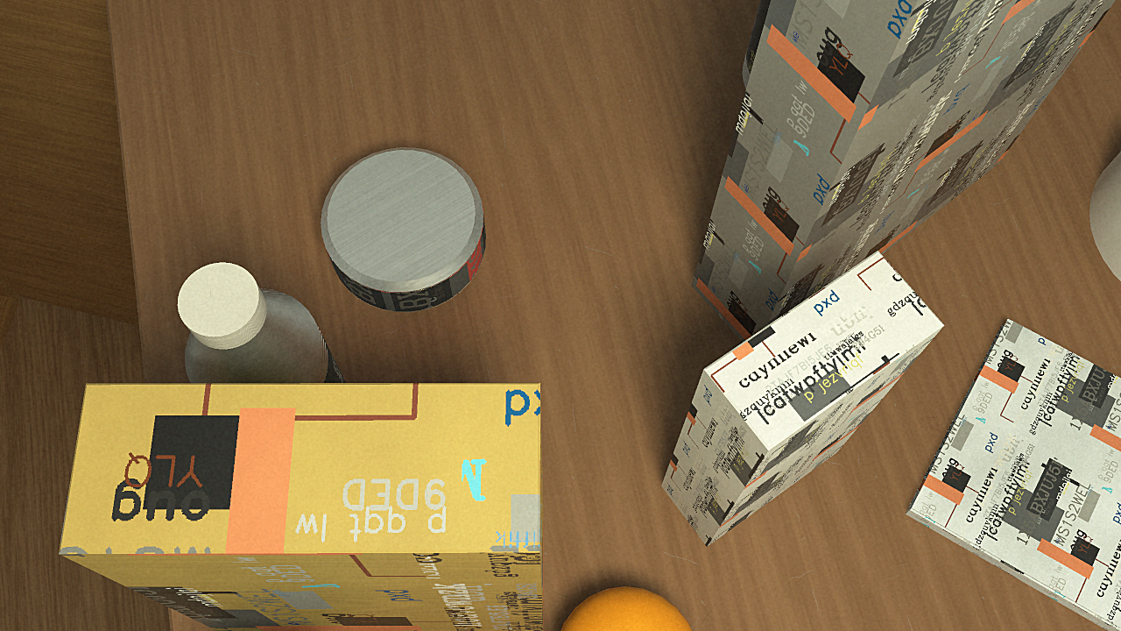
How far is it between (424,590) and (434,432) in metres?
0.086

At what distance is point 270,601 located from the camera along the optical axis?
0.465 meters

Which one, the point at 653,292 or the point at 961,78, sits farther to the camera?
the point at 653,292

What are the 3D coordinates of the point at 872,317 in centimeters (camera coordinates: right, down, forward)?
(11.6, 0.1, 42.9)

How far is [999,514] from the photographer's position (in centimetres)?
57.0

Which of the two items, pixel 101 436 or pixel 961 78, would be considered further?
pixel 961 78

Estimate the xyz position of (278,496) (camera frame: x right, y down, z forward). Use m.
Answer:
(-0.092, 0.059, 0.378)

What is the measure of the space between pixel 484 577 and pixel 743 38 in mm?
400

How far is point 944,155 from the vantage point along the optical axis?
21.15 inches

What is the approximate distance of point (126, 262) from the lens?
4.560 feet

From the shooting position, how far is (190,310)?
1.402 feet

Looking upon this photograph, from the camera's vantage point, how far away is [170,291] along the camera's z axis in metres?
0.623

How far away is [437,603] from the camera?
1.548 feet

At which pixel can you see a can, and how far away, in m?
(404, 229), 0.599 m

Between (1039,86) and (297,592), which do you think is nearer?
(297,592)

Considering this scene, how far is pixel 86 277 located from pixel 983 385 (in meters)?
1.215

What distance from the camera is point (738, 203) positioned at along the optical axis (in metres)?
0.517

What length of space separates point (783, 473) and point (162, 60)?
43.2 cm
